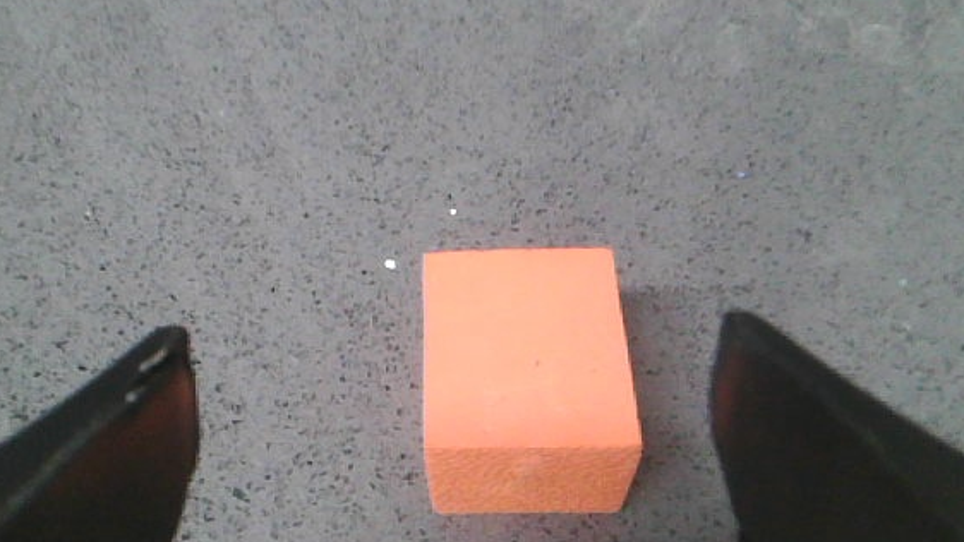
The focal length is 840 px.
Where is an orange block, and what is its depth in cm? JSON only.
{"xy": [530, 415], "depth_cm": 23.6}
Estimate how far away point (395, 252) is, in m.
0.351
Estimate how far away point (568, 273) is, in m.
0.264
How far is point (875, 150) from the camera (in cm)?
37.9
